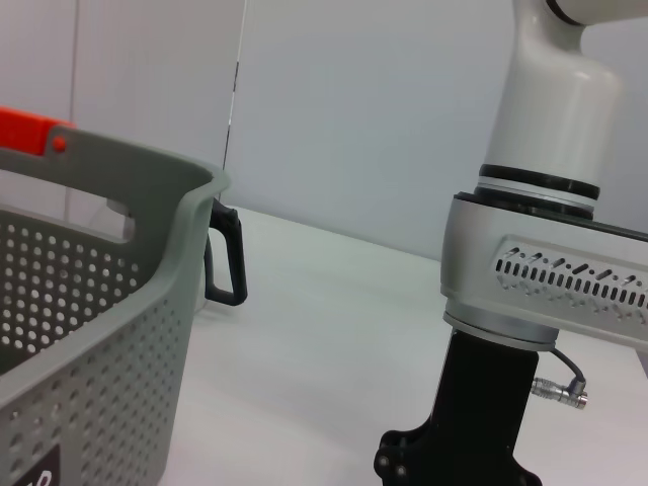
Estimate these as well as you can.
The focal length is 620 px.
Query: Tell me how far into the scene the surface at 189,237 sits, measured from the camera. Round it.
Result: 0.29 meters
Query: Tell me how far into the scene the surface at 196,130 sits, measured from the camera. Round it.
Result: 0.81 meters
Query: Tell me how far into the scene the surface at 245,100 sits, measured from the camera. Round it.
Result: 0.89 meters
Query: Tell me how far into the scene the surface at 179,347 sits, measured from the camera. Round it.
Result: 0.33 meters
